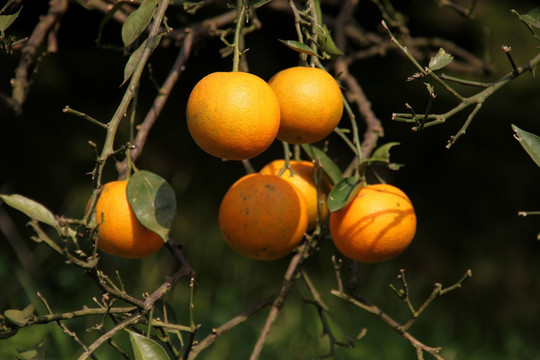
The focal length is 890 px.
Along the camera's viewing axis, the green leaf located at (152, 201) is 725 millimetres out.
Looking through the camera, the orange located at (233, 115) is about 672 millimetres away.
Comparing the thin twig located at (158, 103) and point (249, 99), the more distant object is the thin twig located at (158, 103).
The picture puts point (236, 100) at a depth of 672 millimetres.
